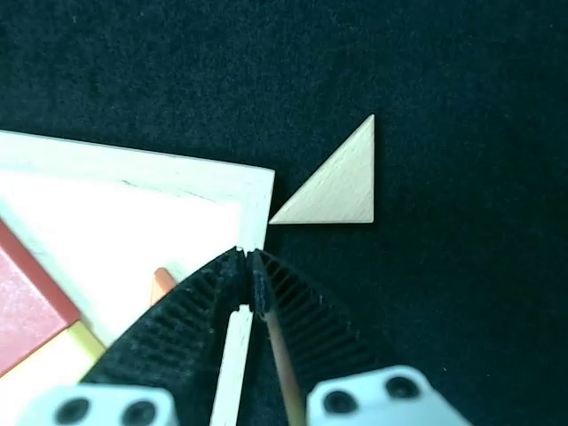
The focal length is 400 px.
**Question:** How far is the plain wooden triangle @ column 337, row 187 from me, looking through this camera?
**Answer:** about 5.4 in

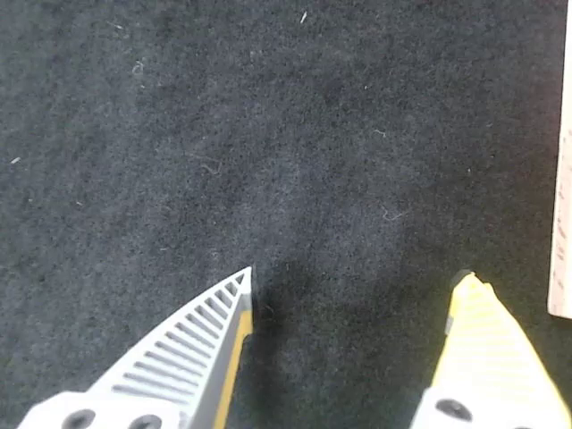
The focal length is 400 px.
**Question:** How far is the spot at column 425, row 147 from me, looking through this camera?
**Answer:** about 6.0 in

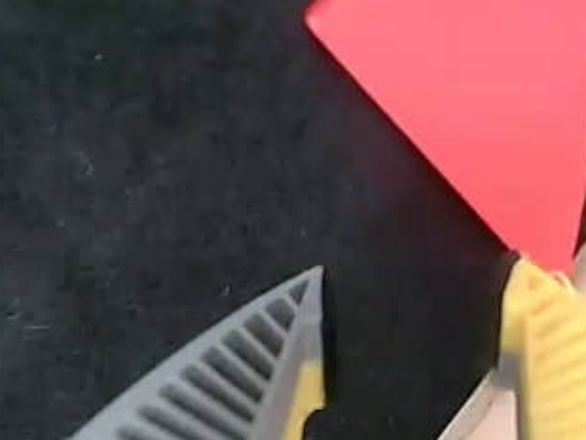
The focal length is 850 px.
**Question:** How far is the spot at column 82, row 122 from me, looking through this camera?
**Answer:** about 6.2 in

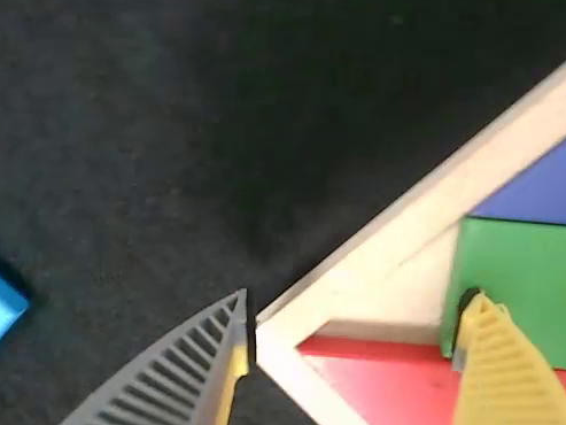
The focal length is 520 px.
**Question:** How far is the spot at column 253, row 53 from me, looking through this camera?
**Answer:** about 5.2 in

